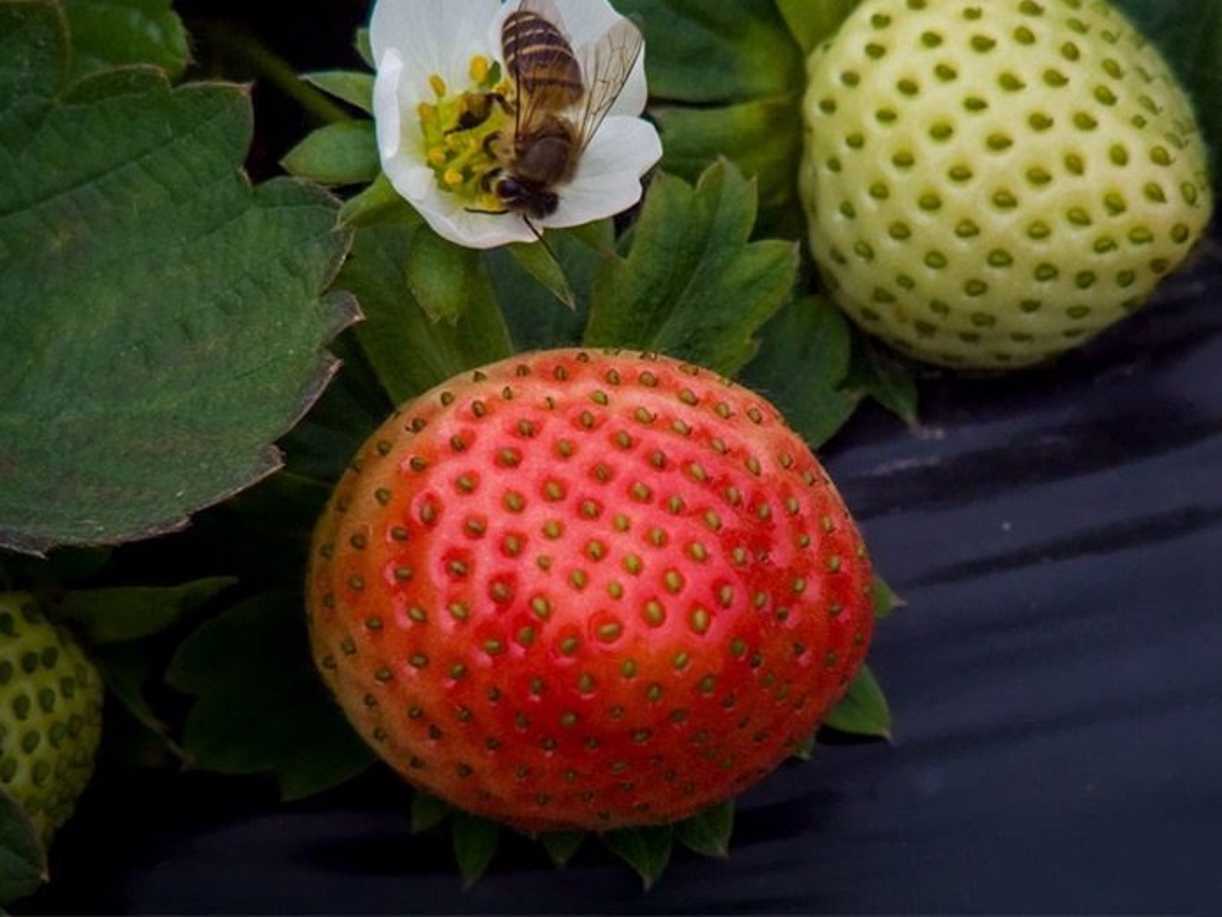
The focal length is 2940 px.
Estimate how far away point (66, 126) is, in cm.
18.5
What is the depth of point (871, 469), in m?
0.20
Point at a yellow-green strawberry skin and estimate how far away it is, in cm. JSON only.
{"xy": [995, 161], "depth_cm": 19.0}
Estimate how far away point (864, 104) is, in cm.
19.4
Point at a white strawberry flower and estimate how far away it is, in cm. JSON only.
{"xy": [476, 104], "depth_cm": 18.0}
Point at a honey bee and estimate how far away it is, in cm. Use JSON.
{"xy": [554, 101], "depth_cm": 17.7}
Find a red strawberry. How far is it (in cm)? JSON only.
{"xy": [589, 593], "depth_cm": 16.9}
